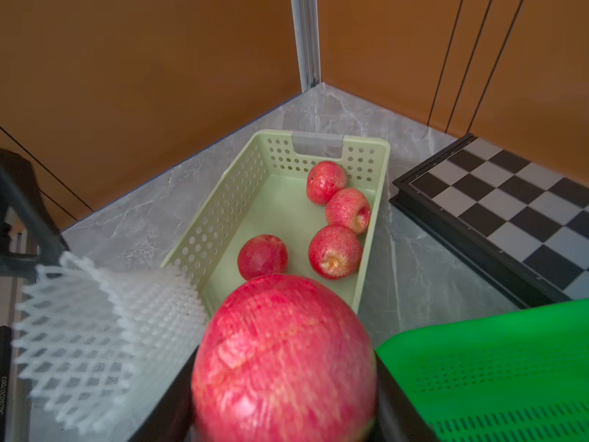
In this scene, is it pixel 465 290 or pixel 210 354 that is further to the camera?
pixel 465 290

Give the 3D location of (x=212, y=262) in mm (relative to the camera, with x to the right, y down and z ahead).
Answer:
(-120, 56, 354)

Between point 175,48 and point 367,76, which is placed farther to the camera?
point 367,76

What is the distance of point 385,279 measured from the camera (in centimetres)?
31.7

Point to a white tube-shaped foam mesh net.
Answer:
[92, 341]

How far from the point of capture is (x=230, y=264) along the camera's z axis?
1.192ft

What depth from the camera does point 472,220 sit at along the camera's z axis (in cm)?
30.7

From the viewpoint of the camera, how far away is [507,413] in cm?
22.6

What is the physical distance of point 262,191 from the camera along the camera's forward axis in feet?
1.45

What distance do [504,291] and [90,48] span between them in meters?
0.69

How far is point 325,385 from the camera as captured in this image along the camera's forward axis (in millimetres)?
67

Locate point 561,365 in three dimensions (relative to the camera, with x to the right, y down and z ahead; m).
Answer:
(0.238, 0.120, 0.233)

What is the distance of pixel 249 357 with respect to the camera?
6.8 centimetres

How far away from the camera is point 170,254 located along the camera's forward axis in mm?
284

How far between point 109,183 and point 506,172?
2.356 ft

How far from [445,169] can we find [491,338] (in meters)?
0.24

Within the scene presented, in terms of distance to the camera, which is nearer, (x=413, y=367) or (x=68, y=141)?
(x=413, y=367)

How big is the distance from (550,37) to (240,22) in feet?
1.70
